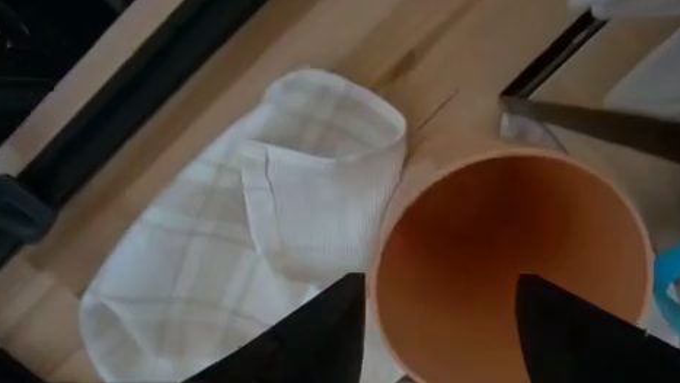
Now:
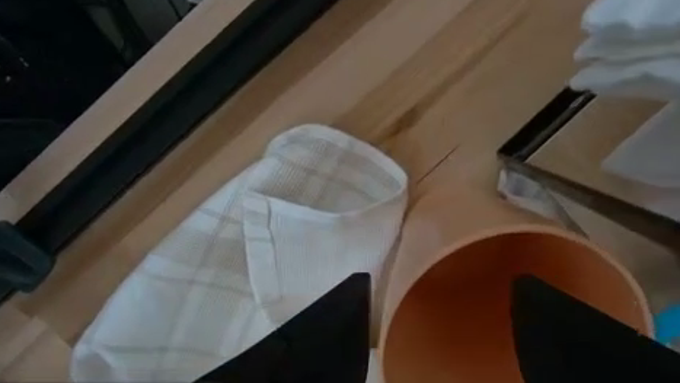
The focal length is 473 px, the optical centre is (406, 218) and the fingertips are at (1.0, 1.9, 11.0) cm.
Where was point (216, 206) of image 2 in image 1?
[213, 155]
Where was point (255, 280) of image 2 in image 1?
[256, 230]
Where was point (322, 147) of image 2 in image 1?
[319, 92]
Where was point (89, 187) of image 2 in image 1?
[87, 138]
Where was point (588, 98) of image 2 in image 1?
[592, 32]
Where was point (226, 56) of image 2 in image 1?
out of view
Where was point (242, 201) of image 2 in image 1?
[240, 149]
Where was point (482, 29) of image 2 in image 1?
out of view
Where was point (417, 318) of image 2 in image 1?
[414, 259]
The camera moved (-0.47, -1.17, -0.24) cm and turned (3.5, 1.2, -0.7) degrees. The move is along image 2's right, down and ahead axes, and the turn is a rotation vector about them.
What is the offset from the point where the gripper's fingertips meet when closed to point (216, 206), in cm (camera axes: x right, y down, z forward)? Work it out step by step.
Same point in image 1: (213, 155)
Lens distortion: small
With the camera's turn undone = (213, 155) rotated by (-3.5, -1.2, 0.7) degrees = (203, 181)
Parallax in y = 181 - 206 = -25 px
Pixels from centre = 181 - 218 = -37 px
Depth = (focal length * move down - pixels from centre * move ahead) / parallax = (473 * (-1.17) - (-37) * (-0.24)) / (-25) = (-553.41 - 8.88) / (-25) = -562.29 / (-25) = 22.5 cm
Right of the camera = (x - centre x) * depth / focal length = (216 - 406) * 22.5 / 473 = -9.0 cm
Down from the camera = (y - centre y) * depth / focal length = (206 - 218) * 22.5 / 473 = -0.6 cm
From the fingertips = (right, down, depth) - fingertips = (-9.0, -0.6, 22.5) - (1.0, 1.9, 11.0) = (-10.0, -2.5, 11.5) cm
Between the fingers? no
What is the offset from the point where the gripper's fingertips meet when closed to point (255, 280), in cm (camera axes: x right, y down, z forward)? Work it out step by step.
Same point in image 1: (256, 230)
Lens distortion: small
With the camera's turn undone = (256, 230) rotated by (-3.5, -1.2, 0.7) degrees = (244, 257)
Parallax in y = 257 - 280 = -23 px
Pixels from centre = 257 - 218 = 39 px
Depth = (focal length * move down - pixels from centre * move ahead) / parallax = (473 * (-1.17) - 39 * (-0.24)) / (-23) = (-553.41 - (-9.36)) / (-23) = -544.05 / (-23) = 23.7 cm
Right of the camera = (x - centre x) * depth / focal length = (255 - 406) * 23.7 / 473 = -7.6 cm
Down from the camera = (y - centre y) * depth / focal length = (280 - 218) * 23.7 / 473 = 3.1 cm
From the fingertips = (right, down, depth) - fingertips = (-7.6, 3.1, 23.7) - (1.0, 1.9, 11.0) = (-8.6, 1.2, 12.7) cm
Between the fingers? no
